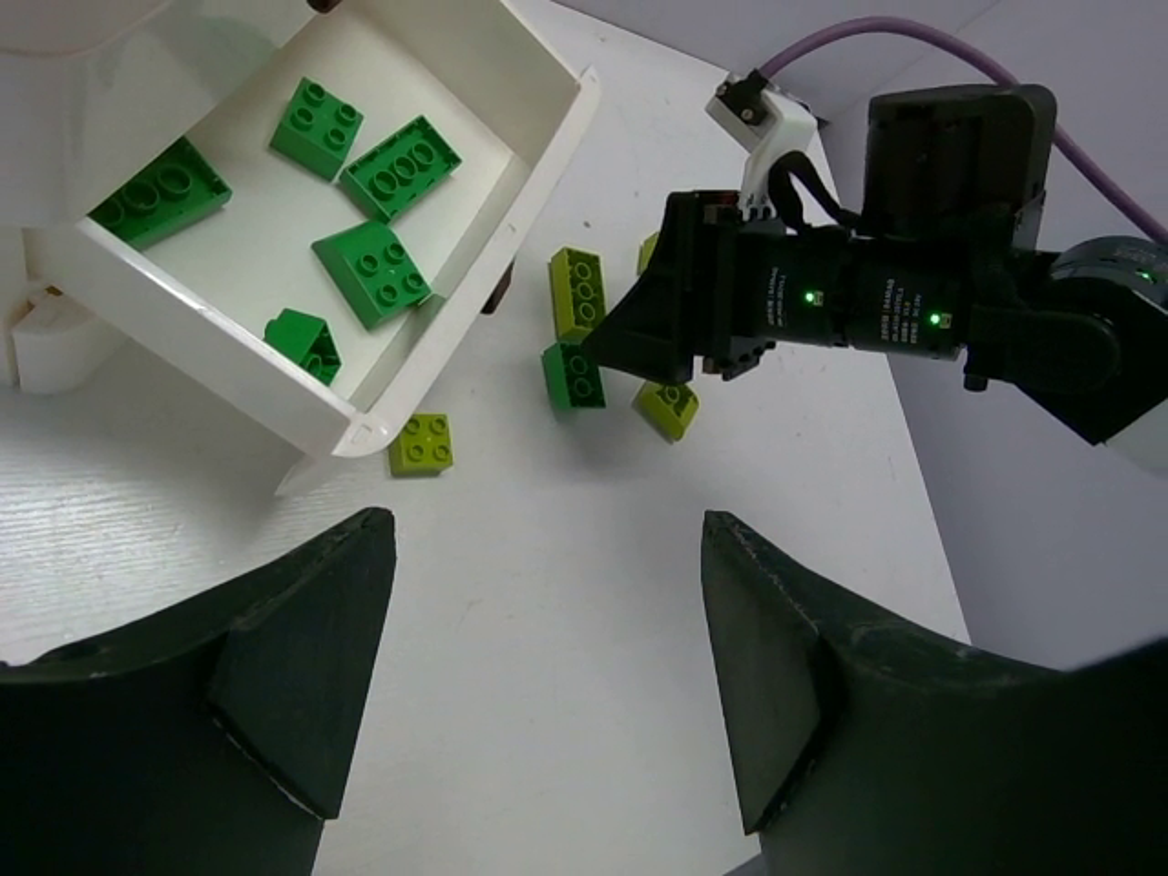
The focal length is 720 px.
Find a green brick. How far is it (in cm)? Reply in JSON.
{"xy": [367, 260], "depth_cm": 33.0}
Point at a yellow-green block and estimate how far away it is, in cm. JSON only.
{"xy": [667, 406], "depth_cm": 53.2}
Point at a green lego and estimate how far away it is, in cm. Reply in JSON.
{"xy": [411, 159], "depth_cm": 36.6}
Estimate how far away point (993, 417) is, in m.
0.755
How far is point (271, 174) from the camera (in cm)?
33.1
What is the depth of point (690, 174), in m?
0.662
